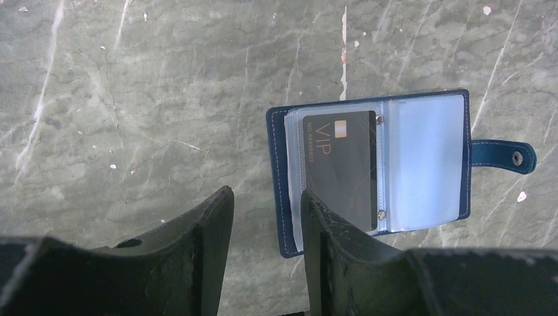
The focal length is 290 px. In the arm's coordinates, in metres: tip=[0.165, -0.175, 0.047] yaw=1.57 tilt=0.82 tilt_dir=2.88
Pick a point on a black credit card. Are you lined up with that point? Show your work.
Black credit card: at (339, 133)
Where the gripper would land if lowered vertically: (252, 179)
Error right in the image ≈ 0.055 m
Error up in the image ≈ 0.031 m
Image right, in the arm's axes = (cos(yaw), sin(yaw)) = (cos(1.57), sin(1.57)) = (0.001, 1.000)
Image up, in the arm's axes = (-sin(yaw), cos(yaw)) = (-1.000, 0.001)
Move = error right · image right + error up · image up = 0.055 · (0.001, 1.000) + 0.031 · (-1.000, 0.001) = (-0.031, 0.055) m
Target = tip + move = (0.165, -0.175) + (-0.031, 0.055) = (0.134, -0.120) m
Distance to move = √((-0.031)² + 0.055²) = 0.063 m
Lined up (within 0.02 m)? 0.063 ≥ 0.02, so no
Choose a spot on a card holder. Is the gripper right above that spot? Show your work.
Card holder: at (433, 153)
Where the gripper would land if lowered vertically: (252, 179)
Error right in the image ≈ 0.129 m
Error up in the image ≈ 0.017 m
Image right, in the arm's axes = (cos(yaw), sin(yaw)) = (cos(1.57), sin(1.57)) = (0.001, 1.000)
Image up, in the arm's axes = (-sin(yaw), cos(yaw)) = (-1.000, 0.001)
Move = error right · image right + error up · image up = 0.129 · (0.001, 1.000) + 0.017 · (-1.000, 0.001) = (-0.017, 0.129) m
Target = tip + move = (0.165, -0.175) + (-0.017, 0.129) = (0.148, -0.046) m
Distance to move = √((-0.017)² + 0.129²) = 0.130 m
Lined up (within 0.02 m)? 0.130 ≥ 0.02, so no
